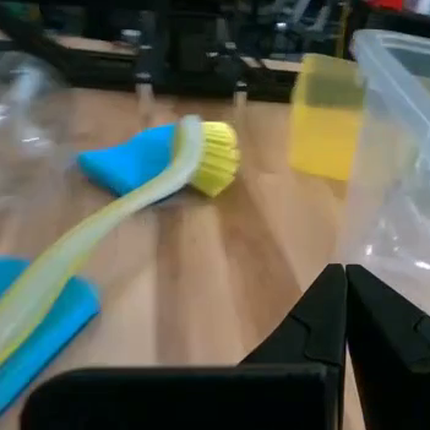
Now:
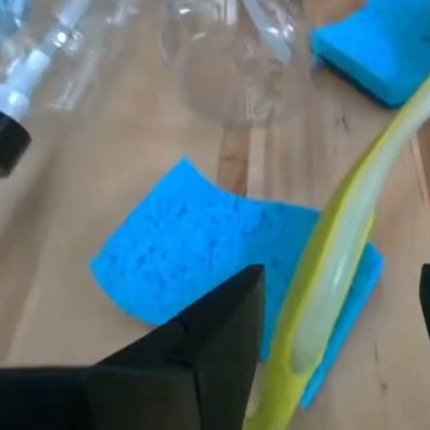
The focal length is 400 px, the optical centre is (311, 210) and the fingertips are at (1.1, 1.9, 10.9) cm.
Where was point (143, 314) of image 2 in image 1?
out of view
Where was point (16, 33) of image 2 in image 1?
out of view
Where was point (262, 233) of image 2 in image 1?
out of view
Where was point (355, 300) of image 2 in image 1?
[66, 318]
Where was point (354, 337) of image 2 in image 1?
[66, 352]
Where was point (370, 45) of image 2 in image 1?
[121, 162]
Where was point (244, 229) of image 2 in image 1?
out of view
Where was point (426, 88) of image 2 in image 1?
[151, 184]
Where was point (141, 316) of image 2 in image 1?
out of view
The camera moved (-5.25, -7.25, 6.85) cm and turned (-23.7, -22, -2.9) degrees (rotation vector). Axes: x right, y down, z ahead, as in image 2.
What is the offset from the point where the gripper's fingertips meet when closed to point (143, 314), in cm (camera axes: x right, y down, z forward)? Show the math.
In image 1: out of view, so can't triangulate
Depth by eye ≈ 15.0 cm
Right of the camera = (x − centre x) × depth / focal length = (143 − 311) × 15.0 / 400 = -6.3 cm
Down from the camera = (y − centre y) × depth / focal length = (314 − 210) × 15.0 / 400 = 3.9 cm
From the fingertips = (right, down, depth) − fingertips = (-6.3, 3.9, 15.0) − (1.1, 1.9, 10.9) = (-7.4, 2.0, 4.1) cm
Between the fingers? no
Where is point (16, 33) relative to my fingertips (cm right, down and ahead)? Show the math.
In image 1: out of view, so can't triangulate
Depth by eye ≈ 19.5 cm
Right of the camera ≈ -14.6 cm
Down from the camera ≈ -8.8 cm
From the fingertips = (right, down, depth) − fingertips = (-14.6, -8.8, 19.5) − (1.1, 1.9, 10.9) = (-15.7, -10.7, 8.6) cm
Between the fingers? no
